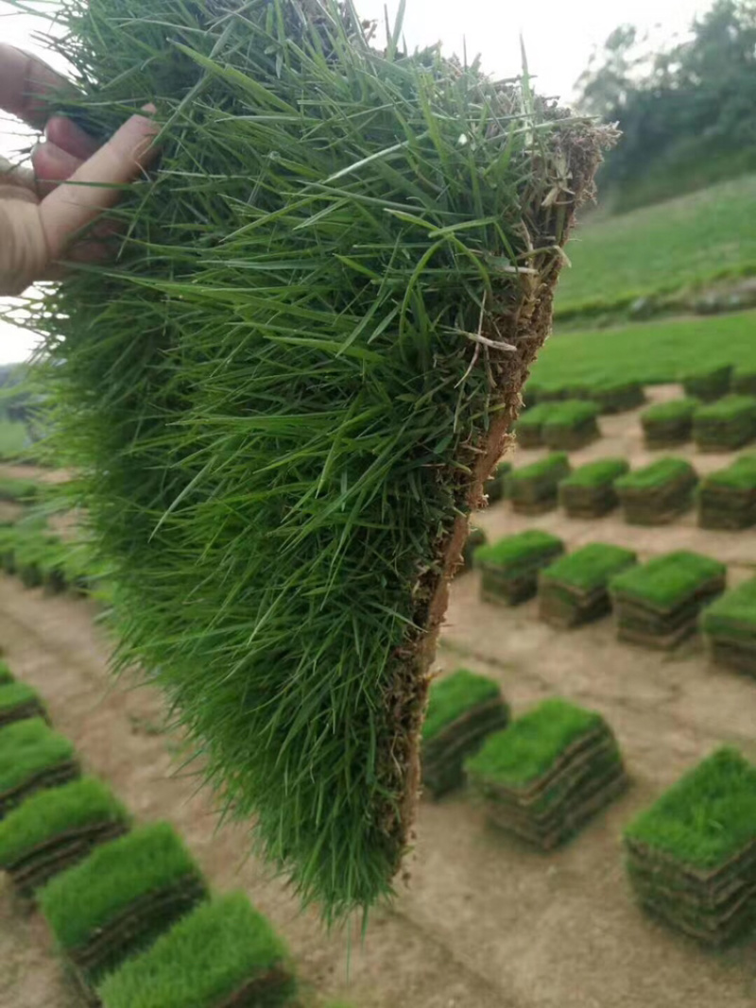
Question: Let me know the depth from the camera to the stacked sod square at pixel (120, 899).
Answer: 2.80 m

